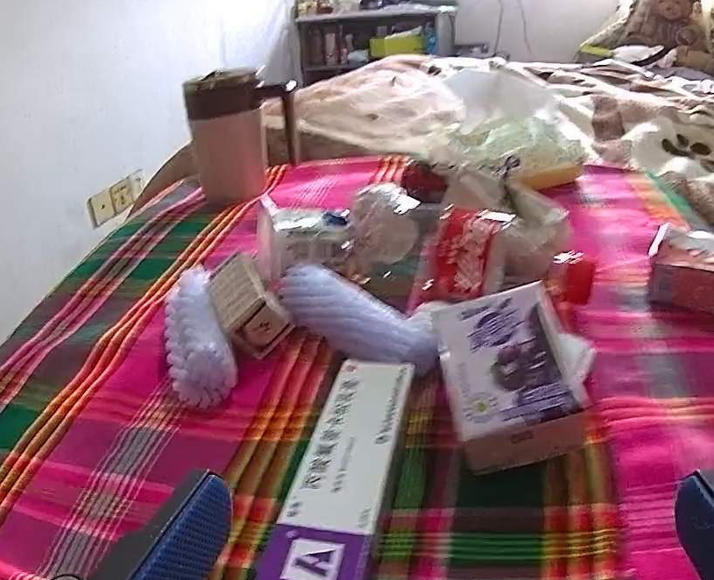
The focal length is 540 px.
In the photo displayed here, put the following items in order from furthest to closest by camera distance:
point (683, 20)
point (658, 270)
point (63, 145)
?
point (683, 20), point (63, 145), point (658, 270)

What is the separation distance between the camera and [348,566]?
16.2cm

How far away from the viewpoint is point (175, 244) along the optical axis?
47.0 cm

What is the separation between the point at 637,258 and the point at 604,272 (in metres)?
0.037

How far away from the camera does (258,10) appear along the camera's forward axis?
2086mm

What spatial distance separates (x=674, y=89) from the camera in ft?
4.256

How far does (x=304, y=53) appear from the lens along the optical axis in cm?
251.6

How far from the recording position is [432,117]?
3.247 ft

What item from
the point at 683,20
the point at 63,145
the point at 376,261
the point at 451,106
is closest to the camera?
the point at 376,261

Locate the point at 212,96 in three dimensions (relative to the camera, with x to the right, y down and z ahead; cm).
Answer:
(-14.9, -19.1, 50.2)

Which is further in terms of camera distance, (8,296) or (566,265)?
(8,296)

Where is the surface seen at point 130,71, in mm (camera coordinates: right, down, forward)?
(-728, -674, 1484)

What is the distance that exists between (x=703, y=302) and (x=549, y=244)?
0.109 meters

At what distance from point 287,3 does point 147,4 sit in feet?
3.267

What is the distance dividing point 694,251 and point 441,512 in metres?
0.242

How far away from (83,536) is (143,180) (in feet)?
5.246

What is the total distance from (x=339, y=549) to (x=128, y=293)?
305mm

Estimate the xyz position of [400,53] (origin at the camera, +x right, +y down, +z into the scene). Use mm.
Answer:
(168, -1106, 2347)

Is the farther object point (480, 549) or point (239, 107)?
point (239, 107)

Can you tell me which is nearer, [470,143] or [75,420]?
[75,420]

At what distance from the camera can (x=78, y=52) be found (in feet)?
4.140

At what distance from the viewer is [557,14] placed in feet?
7.817

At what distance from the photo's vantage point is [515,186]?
0.350m
